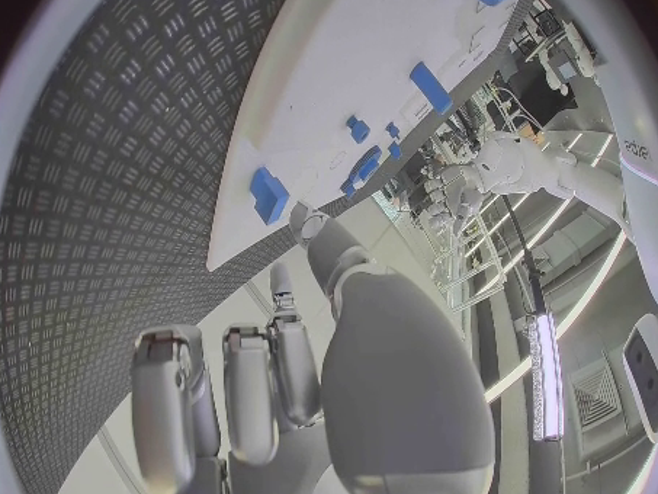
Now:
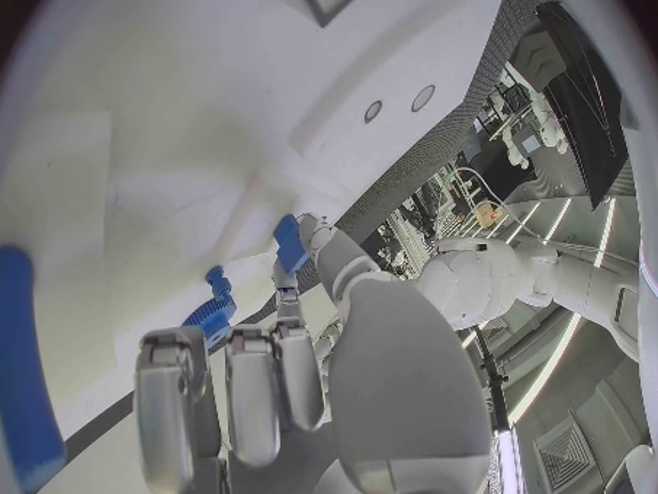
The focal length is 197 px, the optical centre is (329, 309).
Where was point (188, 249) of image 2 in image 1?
[399, 103]
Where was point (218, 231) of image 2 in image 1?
[407, 100]
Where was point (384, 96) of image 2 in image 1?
[465, 56]
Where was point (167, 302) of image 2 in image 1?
[375, 131]
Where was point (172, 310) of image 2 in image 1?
[370, 138]
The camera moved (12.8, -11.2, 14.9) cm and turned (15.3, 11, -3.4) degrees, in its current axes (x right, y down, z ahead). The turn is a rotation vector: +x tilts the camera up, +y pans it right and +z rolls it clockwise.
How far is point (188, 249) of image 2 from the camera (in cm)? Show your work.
In image 1: (399, 103)
Lens distortion: too large to triangulate
Estimated depth: about 8.5 cm
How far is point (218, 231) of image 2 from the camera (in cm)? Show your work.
In image 1: (407, 100)
Lens distortion: too large to triangulate
Estimated depth: about 9.5 cm
